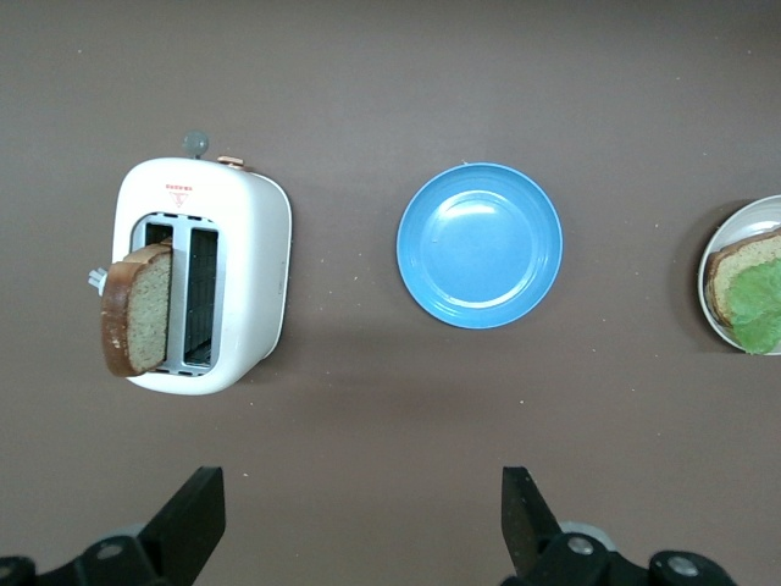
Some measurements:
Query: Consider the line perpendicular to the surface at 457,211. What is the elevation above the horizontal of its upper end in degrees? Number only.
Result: 86
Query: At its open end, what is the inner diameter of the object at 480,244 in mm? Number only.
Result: 186
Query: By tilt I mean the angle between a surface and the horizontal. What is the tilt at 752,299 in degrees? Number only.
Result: 17
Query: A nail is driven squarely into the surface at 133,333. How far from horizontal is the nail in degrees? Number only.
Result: 1
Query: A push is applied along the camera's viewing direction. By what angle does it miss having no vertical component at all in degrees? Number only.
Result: 82
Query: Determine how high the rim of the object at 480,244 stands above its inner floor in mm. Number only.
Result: 18
